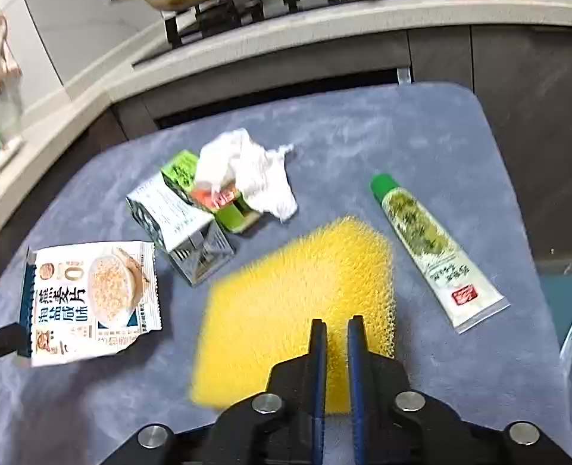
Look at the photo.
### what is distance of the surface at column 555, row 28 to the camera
About 18.1 inches from the camera.

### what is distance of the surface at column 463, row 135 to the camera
About 12.7 inches from the camera.

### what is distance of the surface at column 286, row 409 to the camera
About 2.9 inches from the camera.

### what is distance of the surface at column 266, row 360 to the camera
About 6.2 inches from the camera.

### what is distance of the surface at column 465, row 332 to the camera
About 7.4 inches from the camera.

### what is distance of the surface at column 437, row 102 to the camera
About 15.0 inches from the camera.

